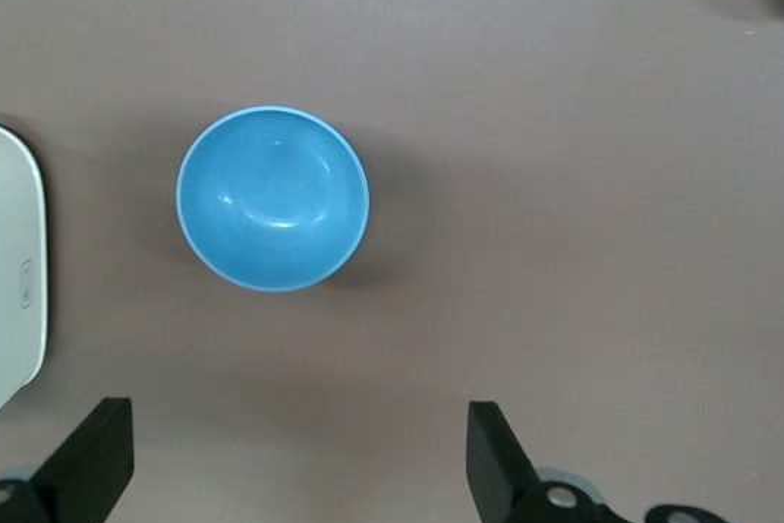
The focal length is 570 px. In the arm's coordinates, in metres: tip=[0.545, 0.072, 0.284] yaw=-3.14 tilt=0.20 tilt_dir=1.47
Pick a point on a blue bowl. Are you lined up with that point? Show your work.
Blue bowl: pixel (273, 192)
Where the gripper would land: (331, 178)
Offset right in the picture ~ -0.045 m
Offset up in the picture ~ -0.012 m
Picture right, in the arm's axes = (cos(yaw), sin(yaw)) = (cos(-3.14), sin(-3.14)) = (-1.000, -0.002)
Picture up, in the arm's axes = (-sin(yaw), cos(yaw)) = (0.002, -1.000)
Move = offset right * picture right + offset up * picture up = -0.045 * (-1.000, -0.002) + (-0.012) * (0.002, -1.000) = (0.045, 0.012) m
Target = tip + move = (0.545, 0.072) + (0.045, 0.012) = (0.590, 0.084) m
Length of the move = sqrt(0.045**2 + 0.012**2) = 0.047 m
Lined up (within 0.02 m)? 0.047 >= 0.02, so no
